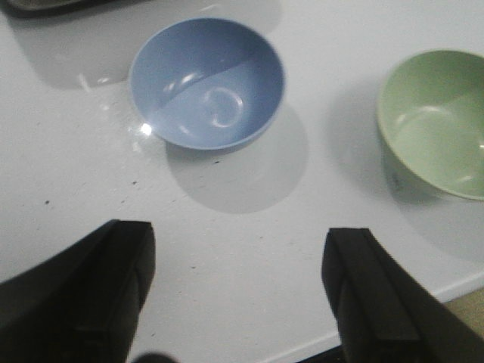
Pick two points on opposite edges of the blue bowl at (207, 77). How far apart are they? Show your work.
True span: about 13.3 cm
Opposite edges: (129, 83), (283, 83)
Span in the image = 283 - 129 = 154 px
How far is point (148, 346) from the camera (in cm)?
29.3
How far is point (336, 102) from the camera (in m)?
0.372
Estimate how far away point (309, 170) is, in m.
0.345
